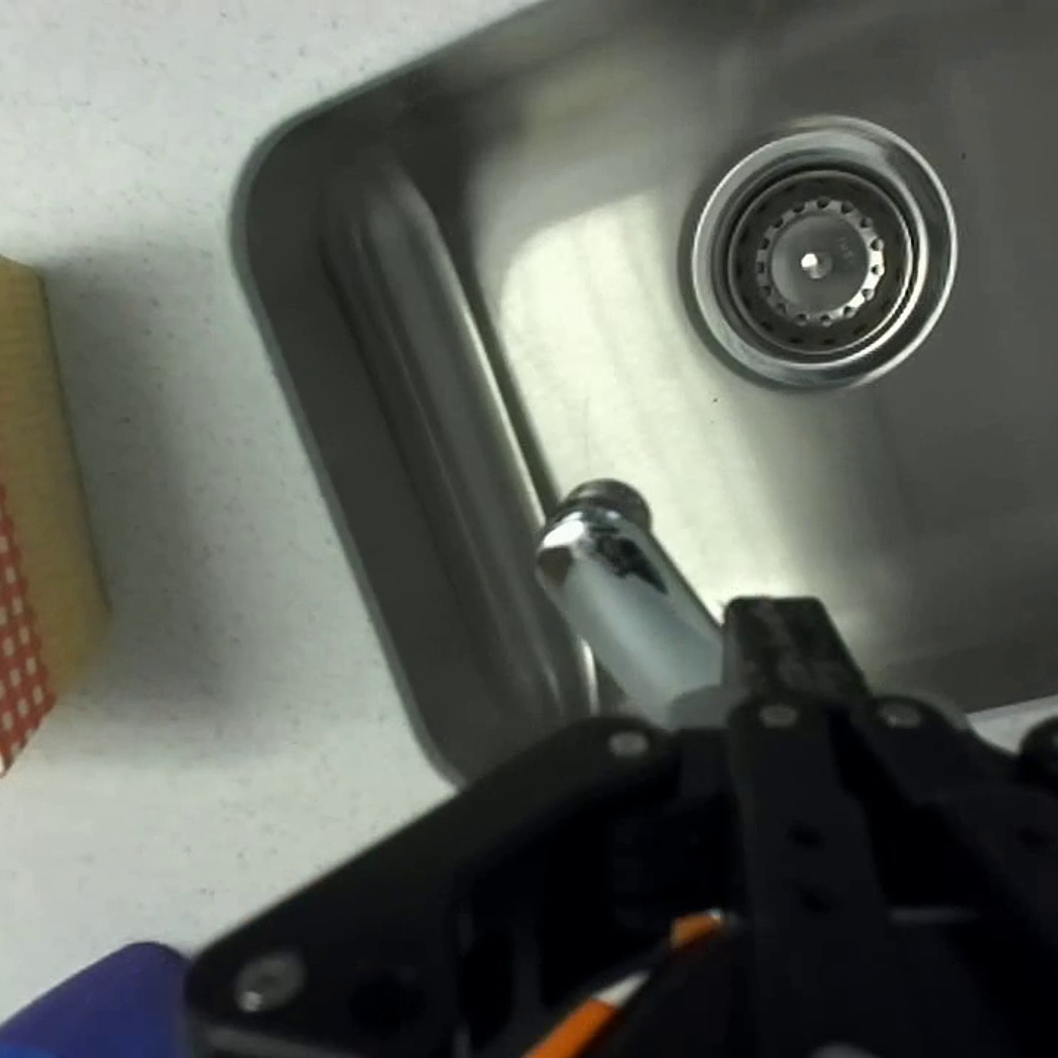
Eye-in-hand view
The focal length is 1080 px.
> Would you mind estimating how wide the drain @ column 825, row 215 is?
About 119 millimeters
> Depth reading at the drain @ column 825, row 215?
About 494 millimeters
